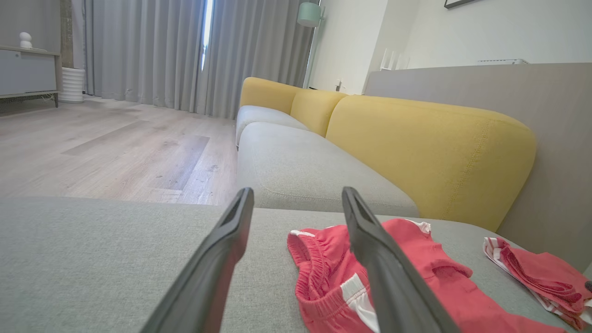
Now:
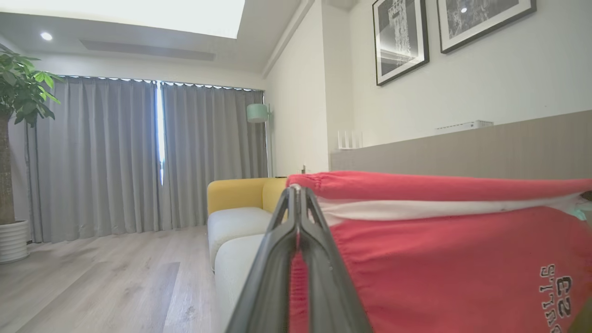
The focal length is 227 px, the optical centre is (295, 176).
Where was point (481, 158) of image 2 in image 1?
[506, 93]
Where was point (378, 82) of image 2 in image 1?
[447, 3]
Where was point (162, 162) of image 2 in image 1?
[205, 46]
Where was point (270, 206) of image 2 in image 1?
[298, 114]
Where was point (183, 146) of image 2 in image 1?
[228, 34]
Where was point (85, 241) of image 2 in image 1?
[130, 103]
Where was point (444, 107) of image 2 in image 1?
[501, 44]
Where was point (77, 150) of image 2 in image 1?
[128, 12]
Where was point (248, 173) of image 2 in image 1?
[284, 80]
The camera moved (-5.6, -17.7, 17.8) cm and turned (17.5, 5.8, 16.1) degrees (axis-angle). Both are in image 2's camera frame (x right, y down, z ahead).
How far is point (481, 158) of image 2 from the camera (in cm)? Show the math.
Match in image 1: (506, 93)
Lens distortion: too large to triangulate
Depth ≈ 83.1 cm
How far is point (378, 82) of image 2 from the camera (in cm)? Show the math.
Match in image 1: (447, 3)
Lens distortion: too large to triangulate
Depth ≈ 161.5 cm
